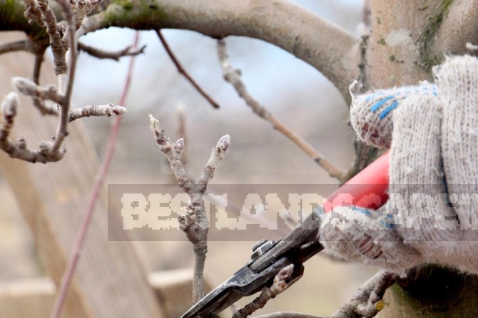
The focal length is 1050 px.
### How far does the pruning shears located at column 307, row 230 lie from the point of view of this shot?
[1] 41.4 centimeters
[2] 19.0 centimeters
1

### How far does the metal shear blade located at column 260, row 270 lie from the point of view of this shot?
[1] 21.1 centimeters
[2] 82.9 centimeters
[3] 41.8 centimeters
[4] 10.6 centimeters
3

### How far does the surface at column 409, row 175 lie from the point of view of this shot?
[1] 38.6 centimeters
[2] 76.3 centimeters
1

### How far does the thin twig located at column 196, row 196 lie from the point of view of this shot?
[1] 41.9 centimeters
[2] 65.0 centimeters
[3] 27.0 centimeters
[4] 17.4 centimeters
1

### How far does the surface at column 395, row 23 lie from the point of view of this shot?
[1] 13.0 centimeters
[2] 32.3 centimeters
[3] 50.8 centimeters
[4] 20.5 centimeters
3

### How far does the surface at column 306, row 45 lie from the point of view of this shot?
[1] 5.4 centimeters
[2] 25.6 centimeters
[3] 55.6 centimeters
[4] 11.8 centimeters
3

